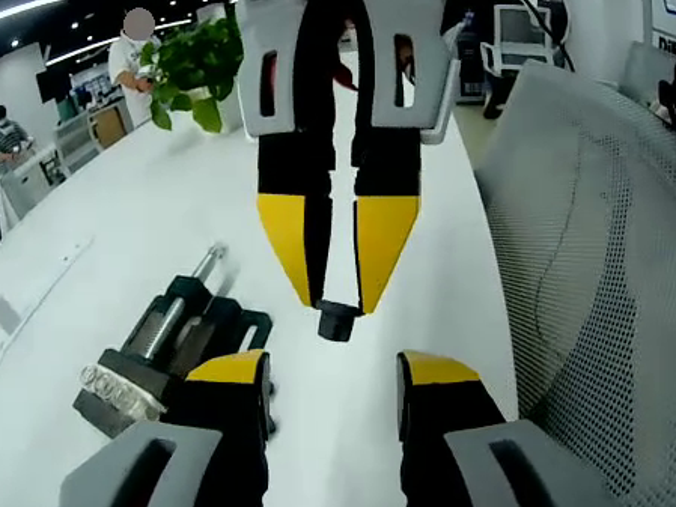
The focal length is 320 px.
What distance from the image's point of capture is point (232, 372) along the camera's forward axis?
0.094 meters

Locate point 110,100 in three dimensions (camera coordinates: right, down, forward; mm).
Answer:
(-3766, -2422, 3814)

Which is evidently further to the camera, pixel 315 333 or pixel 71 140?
pixel 71 140

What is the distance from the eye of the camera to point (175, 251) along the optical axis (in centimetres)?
35.0

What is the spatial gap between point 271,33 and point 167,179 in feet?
1.753

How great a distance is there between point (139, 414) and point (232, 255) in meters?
0.203

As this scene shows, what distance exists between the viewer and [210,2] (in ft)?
13.209

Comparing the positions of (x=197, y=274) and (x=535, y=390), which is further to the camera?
(x=197, y=274)

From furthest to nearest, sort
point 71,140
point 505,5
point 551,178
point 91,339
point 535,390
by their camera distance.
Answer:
point 71,140
point 505,5
point 91,339
point 551,178
point 535,390

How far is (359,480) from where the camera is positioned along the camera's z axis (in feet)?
0.495

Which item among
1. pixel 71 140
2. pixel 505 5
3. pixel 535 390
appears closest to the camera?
pixel 535 390

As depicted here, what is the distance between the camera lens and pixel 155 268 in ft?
1.094

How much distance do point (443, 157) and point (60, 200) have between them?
0.951 meters

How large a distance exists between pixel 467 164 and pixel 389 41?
1.124 ft

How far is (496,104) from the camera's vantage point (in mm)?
2091

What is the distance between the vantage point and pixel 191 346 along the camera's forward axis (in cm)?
21.1

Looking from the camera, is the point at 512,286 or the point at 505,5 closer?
the point at 512,286

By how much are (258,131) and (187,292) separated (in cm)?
17.1

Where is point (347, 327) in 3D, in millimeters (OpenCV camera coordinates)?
(4, 28, 121)

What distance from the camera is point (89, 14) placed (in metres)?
2.779

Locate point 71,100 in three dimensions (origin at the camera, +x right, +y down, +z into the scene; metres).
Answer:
(-3.314, -1.787, 2.558)

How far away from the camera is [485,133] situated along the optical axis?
2008mm

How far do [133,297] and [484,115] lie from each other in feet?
8.798
